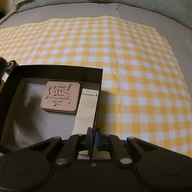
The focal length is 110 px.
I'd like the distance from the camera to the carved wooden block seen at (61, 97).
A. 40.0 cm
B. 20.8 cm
B
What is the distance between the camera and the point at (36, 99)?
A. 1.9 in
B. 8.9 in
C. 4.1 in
B
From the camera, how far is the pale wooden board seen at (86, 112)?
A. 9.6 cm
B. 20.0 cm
B
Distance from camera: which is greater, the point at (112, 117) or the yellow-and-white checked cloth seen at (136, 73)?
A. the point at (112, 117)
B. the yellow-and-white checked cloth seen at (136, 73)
B
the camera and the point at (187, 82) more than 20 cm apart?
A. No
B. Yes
B
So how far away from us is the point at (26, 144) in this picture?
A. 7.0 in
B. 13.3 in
A
